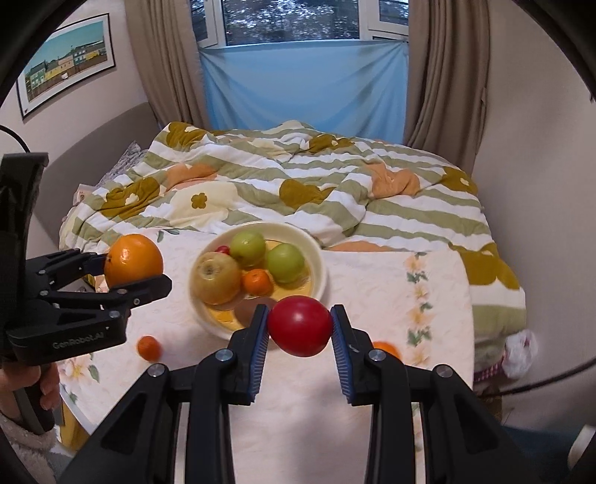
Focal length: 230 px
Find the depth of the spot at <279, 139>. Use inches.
about 41.9 in
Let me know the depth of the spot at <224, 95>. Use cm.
about 124.4 cm
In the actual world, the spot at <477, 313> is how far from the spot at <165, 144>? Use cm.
about 141.3 cm
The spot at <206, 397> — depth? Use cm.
about 5.3 cm
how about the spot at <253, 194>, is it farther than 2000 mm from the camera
no
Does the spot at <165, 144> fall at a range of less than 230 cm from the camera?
yes
